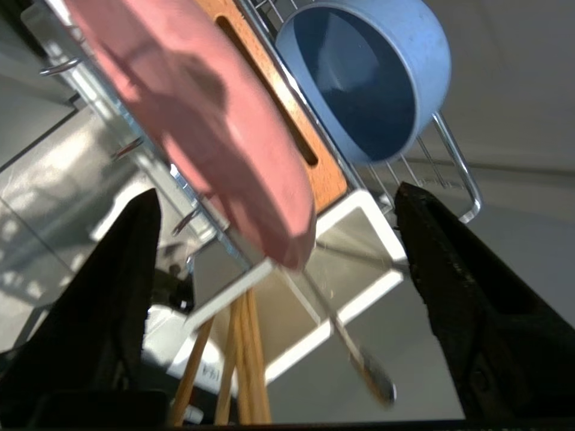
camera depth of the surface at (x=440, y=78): 23.5 cm.
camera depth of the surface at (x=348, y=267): 31.0 cm.
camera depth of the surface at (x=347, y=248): 31.8 cm.
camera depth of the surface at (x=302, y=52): 27.7 cm.
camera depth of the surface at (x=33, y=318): 81.9 cm.
